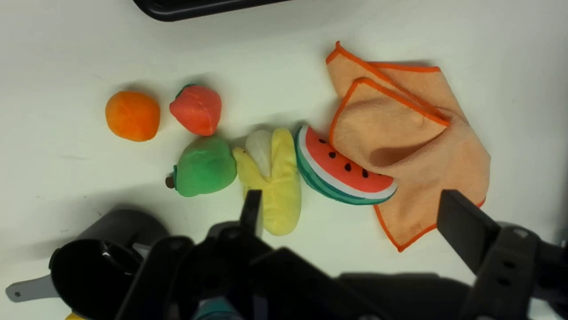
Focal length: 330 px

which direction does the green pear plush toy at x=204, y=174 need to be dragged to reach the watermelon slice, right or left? Right
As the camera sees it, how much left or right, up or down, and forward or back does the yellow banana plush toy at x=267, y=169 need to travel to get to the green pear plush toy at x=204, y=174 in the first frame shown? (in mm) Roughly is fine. Left: 66 mm; down: 5 mm; back: 11 mm
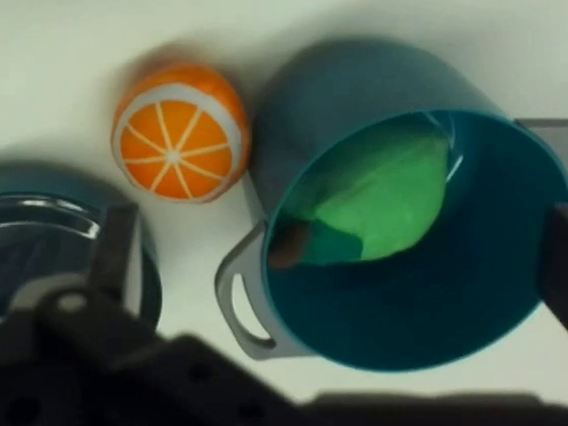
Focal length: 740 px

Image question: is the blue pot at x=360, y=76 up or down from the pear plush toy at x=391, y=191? Up
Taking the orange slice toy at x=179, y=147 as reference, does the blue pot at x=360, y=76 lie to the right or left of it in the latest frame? Right
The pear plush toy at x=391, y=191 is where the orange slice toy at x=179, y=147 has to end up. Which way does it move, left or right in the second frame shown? Right
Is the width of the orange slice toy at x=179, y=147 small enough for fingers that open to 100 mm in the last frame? Yes
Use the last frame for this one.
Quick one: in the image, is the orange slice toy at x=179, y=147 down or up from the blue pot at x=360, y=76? Down
